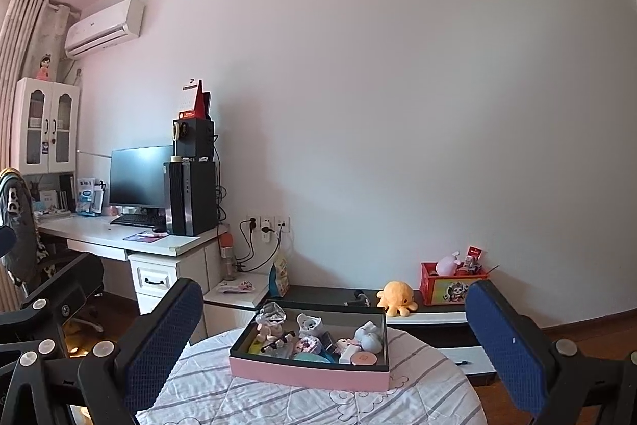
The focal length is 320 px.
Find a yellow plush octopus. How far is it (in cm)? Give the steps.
Position in the image: (398, 295)
Edge pixels: (379, 299), (413, 298)
Size in the image = √((413 − 379)² + (299 − 298)²) = 34 px
Physical size ≈ 15.8 cm
Distance = focal length × physical size / size in the image = 320 × 15.8 / 34 = 148.7 cm
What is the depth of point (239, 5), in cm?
165.0
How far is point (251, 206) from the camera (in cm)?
170.7
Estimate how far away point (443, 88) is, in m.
1.555
